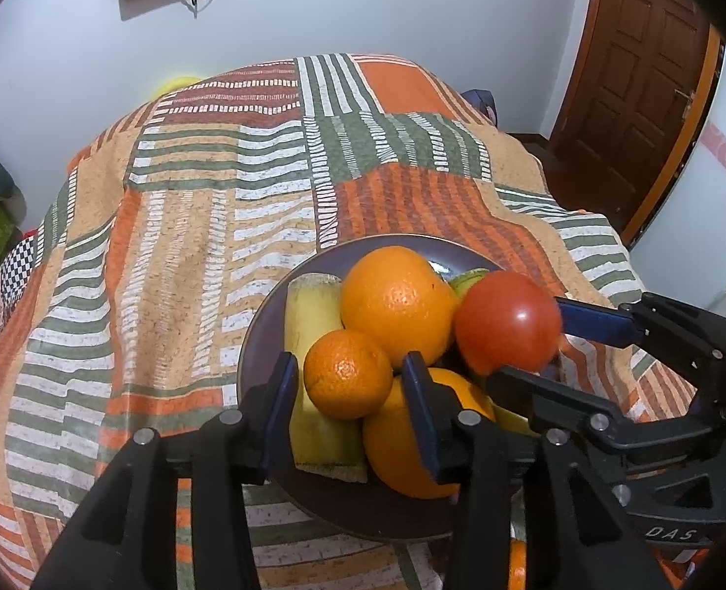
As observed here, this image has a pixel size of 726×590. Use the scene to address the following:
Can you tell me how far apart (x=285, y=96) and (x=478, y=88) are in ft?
4.503

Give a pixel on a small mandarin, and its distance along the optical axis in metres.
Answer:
(348, 374), 0.110 metres

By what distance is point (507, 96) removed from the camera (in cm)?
130.2

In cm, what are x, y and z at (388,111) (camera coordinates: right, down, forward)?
(3.6, -23.6, 34.0)

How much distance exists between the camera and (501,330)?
10.9 centimetres

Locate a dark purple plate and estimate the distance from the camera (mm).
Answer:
[272, 320], 176 mm

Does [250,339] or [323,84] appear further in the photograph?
[323,84]

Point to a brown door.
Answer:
[641,79]

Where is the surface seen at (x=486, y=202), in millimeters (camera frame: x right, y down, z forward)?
(136, -100, 302)

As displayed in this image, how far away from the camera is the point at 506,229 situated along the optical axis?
246 mm

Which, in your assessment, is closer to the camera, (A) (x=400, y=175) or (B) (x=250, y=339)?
(B) (x=250, y=339)

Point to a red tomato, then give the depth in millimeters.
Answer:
[508,330], 108 millimeters

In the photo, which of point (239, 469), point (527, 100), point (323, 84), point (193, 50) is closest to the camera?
point (239, 469)

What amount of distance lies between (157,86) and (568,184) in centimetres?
216.3

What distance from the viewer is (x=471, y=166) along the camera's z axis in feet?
1.026

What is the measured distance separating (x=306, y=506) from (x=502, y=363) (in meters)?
0.113

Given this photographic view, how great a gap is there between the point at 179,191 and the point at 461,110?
40.7 cm

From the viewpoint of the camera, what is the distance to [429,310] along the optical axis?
13.3cm

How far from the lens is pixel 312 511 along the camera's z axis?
11.9 cm

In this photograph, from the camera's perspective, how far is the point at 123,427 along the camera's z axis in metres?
0.127

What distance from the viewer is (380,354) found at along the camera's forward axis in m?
0.122
